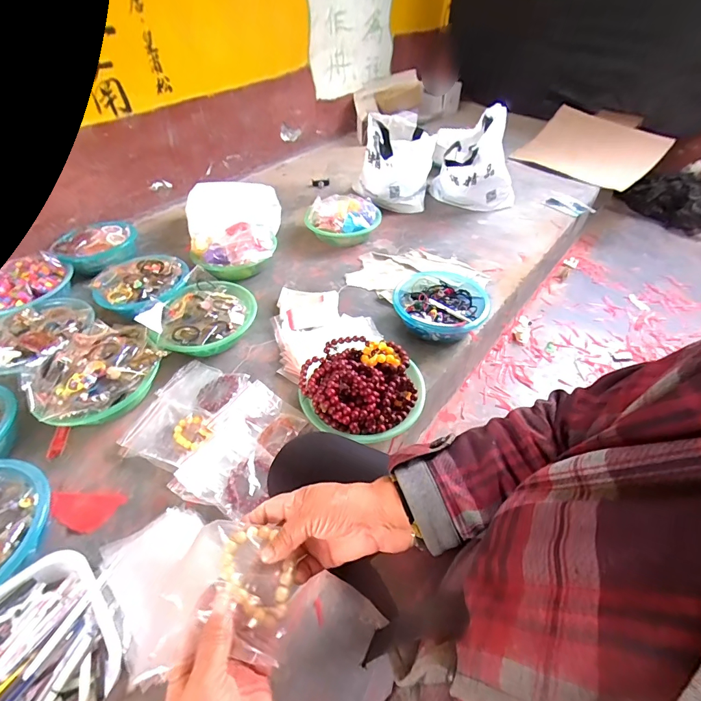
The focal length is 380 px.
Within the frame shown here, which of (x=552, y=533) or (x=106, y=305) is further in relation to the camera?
(x=106, y=305)

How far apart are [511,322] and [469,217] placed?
1.398 ft

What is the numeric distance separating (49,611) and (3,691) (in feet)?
0.274

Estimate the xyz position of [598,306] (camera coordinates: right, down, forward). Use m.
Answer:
(0.841, -0.151, 1.303)

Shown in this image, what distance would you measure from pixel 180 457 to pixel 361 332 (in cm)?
46.6

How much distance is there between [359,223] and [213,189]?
0.564m

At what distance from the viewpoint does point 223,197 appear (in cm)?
134.0

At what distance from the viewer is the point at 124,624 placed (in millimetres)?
532

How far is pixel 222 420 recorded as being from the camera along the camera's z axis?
28.68 inches

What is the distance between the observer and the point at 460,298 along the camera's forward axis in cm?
98.0

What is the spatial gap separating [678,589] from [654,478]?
0.054 metres

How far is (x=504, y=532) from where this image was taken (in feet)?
0.801

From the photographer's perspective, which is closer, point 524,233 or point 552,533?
point 552,533

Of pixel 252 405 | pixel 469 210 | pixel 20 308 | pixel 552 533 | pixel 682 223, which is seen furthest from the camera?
pixel 682 223

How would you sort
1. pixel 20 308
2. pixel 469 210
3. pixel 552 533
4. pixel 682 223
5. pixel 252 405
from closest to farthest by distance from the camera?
1. pixel 552 533
2. pixel 252 405
3. pixel 20 308
4. pixel 469 210
5. pixel 682 223

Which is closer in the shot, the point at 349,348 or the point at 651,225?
the point at 349,348

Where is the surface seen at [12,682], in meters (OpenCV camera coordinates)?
(-0.382, 0.375, 0.434)

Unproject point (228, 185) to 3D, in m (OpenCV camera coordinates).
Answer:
(-0.445, -0.604, 1.403)

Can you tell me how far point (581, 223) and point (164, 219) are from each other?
1481 millimetres

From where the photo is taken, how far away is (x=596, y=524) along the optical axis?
0.614 feet

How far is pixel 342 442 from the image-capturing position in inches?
19.42

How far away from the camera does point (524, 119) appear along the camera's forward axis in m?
2.155

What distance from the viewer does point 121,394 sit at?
747 millimetres
